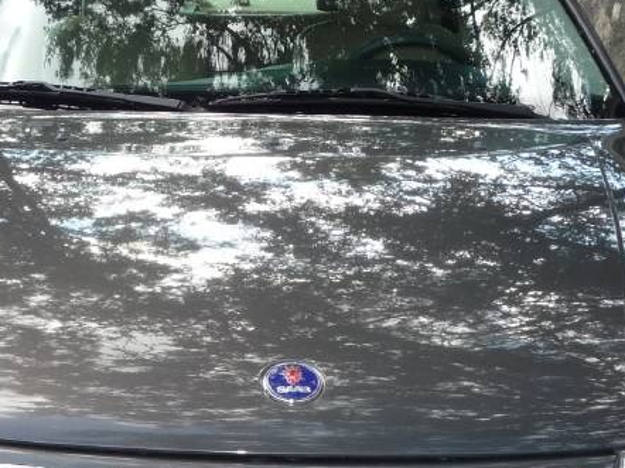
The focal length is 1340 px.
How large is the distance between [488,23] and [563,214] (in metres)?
1.07

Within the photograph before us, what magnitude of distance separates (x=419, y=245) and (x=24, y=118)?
988 millimetres

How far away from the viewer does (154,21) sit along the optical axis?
3079mm

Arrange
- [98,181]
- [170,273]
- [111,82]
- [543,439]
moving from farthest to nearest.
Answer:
[111,82] > [98,181] > [170,273] > [543,439]

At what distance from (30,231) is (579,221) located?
90cm

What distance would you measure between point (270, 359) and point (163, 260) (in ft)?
1.10

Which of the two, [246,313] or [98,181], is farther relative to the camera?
[98,181]

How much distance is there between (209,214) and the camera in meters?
2.17

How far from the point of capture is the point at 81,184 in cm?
230

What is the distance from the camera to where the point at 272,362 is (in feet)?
5.68

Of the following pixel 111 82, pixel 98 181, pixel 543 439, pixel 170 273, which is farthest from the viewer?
pixel 111 82

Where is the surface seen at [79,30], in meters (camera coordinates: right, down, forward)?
(-0.53, -0.46, 3.05)

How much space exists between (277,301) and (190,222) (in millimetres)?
314

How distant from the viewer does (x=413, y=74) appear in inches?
118

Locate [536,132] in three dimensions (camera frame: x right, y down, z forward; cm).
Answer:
(45, -20, 273)

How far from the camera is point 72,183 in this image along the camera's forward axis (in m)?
2.31

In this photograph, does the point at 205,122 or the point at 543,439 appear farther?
the point at 205,122

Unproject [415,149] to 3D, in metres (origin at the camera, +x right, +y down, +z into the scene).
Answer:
(0.19, -0.16, 2.55)

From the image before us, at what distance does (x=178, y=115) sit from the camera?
107 inches

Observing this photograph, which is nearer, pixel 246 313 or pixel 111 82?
pixel 246 313

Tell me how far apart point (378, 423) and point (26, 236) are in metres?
0.73

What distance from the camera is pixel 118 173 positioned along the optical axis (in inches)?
92.9

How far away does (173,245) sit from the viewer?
205cm
